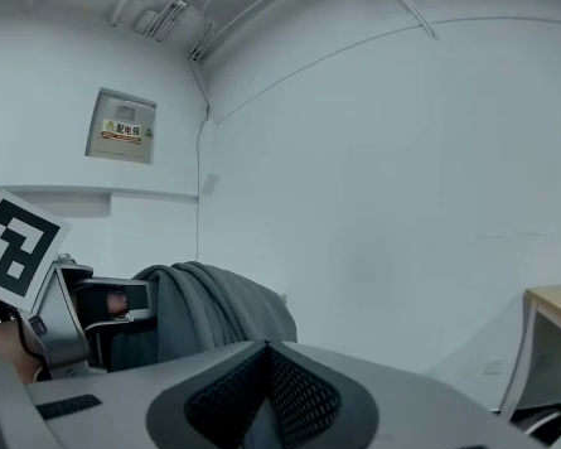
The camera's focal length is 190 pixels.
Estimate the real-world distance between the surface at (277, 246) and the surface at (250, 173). 0.508 meters
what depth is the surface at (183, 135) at 1.301 meters
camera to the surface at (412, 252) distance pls 0.690 meters
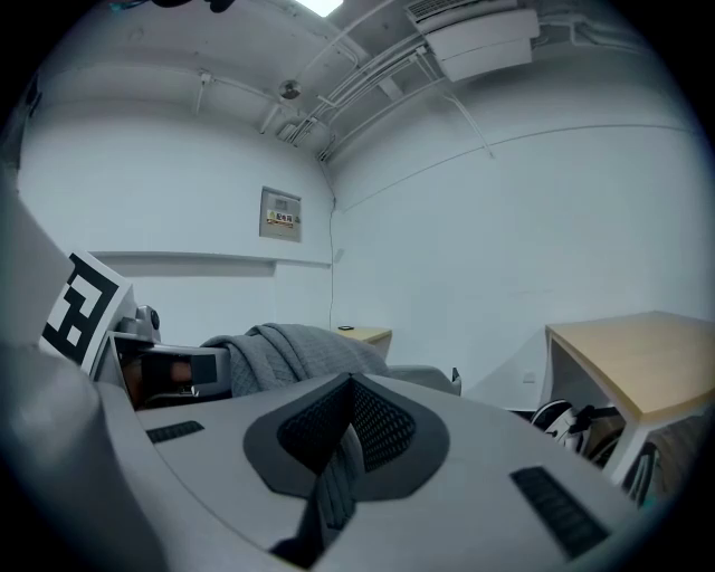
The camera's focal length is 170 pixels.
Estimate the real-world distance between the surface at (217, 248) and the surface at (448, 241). 1.728 meters
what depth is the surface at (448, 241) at 1.122 meters
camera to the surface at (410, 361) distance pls 1.324 meters
